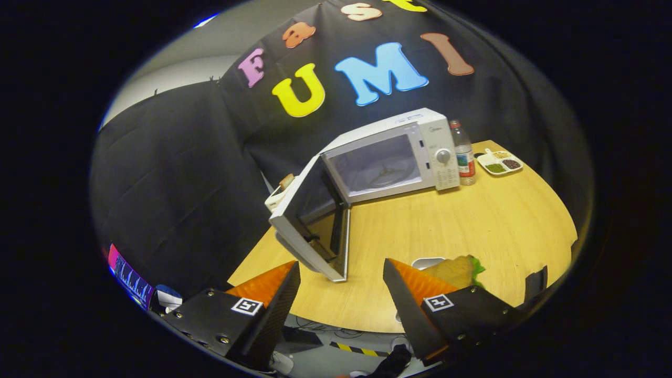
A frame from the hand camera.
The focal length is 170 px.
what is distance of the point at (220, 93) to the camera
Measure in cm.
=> 82.0
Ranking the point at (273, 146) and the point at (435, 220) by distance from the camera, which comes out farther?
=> point at (273, 146)
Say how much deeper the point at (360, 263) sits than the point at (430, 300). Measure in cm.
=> 32.0
